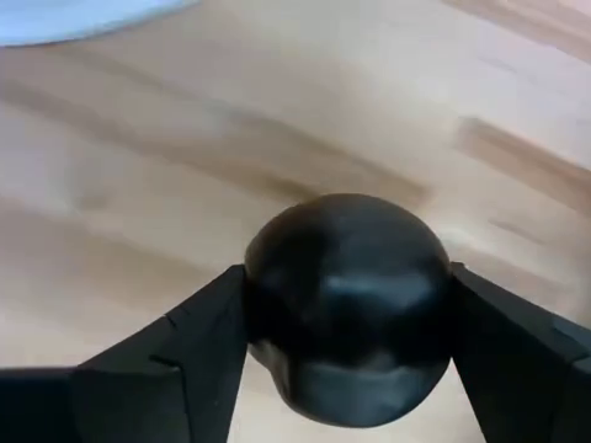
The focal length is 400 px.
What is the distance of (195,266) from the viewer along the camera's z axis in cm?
15.1

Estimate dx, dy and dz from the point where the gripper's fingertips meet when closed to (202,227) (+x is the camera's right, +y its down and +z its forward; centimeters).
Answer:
(-5.0, -1.5, 3.7)

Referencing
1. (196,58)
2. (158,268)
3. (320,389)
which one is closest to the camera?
(320,389)

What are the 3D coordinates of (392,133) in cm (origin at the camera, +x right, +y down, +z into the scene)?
(3.3, -3.0, 13.5)

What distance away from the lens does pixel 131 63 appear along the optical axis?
0.130 metres

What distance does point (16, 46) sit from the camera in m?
0.129

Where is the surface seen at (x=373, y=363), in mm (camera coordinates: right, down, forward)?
(16, 30, 82)

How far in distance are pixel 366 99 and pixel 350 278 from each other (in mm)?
73

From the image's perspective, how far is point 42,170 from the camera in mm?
141

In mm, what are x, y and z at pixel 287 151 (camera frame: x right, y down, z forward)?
(-3, -24, 137)

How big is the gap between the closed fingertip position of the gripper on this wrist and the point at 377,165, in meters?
0.049

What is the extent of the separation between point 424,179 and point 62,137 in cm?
12.5

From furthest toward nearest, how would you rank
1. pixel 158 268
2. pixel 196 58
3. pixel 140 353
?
1. pixel 158 268
2. pixel 196 58
3. pixel 140 353

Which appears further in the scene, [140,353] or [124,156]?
[124,156]

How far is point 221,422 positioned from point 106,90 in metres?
0.109

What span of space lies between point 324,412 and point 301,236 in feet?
0.128

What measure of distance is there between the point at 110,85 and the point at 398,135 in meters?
0.097

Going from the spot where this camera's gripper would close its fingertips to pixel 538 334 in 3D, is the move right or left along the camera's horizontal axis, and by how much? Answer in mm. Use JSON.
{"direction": "right", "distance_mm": 24}

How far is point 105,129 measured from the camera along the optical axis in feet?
0.448

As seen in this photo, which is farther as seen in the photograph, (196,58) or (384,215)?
(196,58)

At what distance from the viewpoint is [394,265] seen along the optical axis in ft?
0.279

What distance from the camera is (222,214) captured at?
14.4 cm

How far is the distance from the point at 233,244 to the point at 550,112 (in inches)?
4.77

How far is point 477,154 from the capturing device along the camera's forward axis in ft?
0.448

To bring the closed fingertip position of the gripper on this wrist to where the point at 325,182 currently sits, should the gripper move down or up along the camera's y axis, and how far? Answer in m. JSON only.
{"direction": "up", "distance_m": 0.031}

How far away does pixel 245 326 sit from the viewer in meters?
0.093
